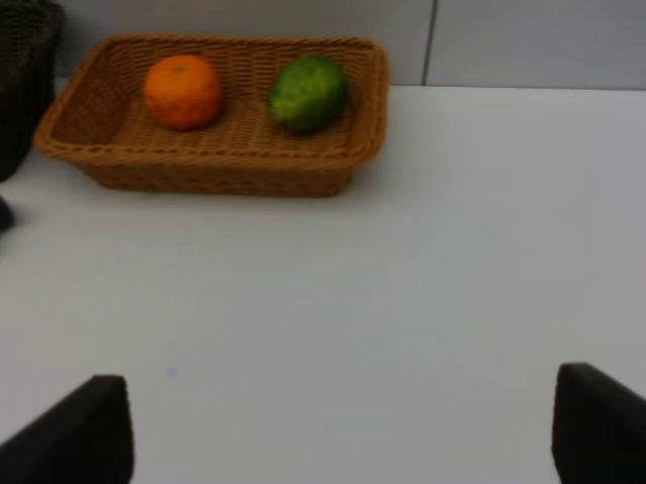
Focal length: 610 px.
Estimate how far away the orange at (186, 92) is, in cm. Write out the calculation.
Real span: about 7.4 cm
Edges: (143, 92), (222, 92)
Span in pixels = 222 - 143 = 79 px
Depth = focal length * real span / span in pixels = 610 * 7.4 / 79 = 57.1 cm
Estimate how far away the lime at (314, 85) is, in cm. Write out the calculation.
Real span: about 7.8 cm
Edges: (288, 129), (331, 59)
Span in pixels = sqrt((331 - 288)^2 + (129 - 59)^2) = 82 px
Depth = focal length * real span / span in pixels = 610 * 7.8 / 82 = 58.0 cm
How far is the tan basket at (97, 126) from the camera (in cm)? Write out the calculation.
Real span: about 29.4 cm
Edges: (48, 111), (386, 118)
Span in pixels = sqrt((386 - 48)^2 + (118 - 111)^2) = 338 px
Depth = focal length * real span / span in pixels = 610 * 29.4 / 338 = 53.1 cm
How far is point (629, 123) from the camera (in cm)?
59.5
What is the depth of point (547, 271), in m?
0.477
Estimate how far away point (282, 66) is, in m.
0.625
